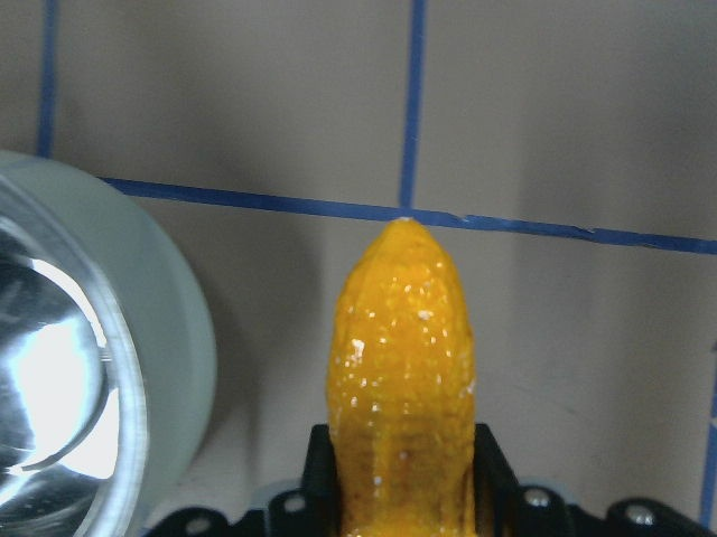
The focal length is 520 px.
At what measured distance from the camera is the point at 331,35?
0.344 metres

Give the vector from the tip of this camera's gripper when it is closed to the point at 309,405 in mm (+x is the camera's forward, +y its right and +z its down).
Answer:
(197, -49, 37)

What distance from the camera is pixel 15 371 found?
0.999 ft

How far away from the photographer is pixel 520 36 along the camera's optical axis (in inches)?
13.69

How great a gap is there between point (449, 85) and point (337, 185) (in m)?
0.100

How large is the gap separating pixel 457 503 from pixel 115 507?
16.7 cm

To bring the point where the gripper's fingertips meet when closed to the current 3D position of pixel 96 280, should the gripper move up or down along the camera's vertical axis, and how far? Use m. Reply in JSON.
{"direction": "up", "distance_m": 0.054}

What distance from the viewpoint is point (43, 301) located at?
30.4 centimetres

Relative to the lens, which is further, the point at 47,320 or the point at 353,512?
the point at 47,320

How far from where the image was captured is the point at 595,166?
353mm

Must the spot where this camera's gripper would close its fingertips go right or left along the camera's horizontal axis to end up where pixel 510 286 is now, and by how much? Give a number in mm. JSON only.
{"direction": "right", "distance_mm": 89}

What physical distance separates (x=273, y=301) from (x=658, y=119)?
0.290 metres

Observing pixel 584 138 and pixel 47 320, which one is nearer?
pixel 47 320

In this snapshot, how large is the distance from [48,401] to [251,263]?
145mm

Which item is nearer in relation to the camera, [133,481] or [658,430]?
[133,481]

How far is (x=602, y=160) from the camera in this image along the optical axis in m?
0.353

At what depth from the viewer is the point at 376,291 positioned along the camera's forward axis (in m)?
0.124

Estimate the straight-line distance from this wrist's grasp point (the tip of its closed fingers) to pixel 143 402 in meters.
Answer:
0.119

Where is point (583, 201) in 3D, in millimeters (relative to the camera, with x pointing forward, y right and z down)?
(354, 149, -43)

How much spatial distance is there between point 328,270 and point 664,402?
25.1 centimetres

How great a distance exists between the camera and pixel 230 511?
0.359 meters

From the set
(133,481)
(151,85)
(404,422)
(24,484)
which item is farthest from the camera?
(151,85)

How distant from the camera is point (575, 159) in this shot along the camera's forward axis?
1.156 feet

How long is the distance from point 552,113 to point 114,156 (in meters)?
0.295

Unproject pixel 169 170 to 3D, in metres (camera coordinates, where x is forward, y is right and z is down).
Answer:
(0.346, -0.131, -0.063)

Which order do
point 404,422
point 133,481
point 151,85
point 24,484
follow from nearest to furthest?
point 404,422 → point 133,481 → point 24,484 → point 151,85

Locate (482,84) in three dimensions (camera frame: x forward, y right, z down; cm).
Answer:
(34.7, 7.9, -12.1)
